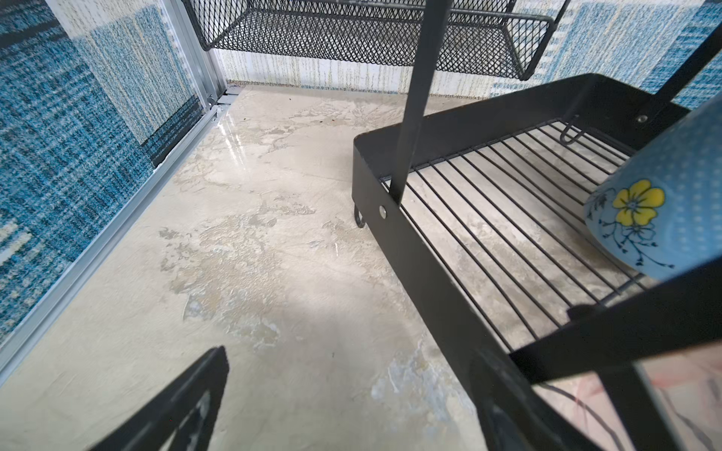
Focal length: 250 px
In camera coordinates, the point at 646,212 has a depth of 15.8 centimeters.
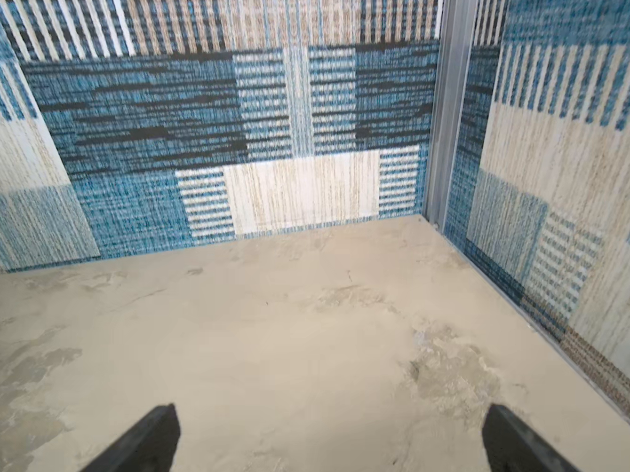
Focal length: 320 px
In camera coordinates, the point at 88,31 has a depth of 40.9 centimeters.
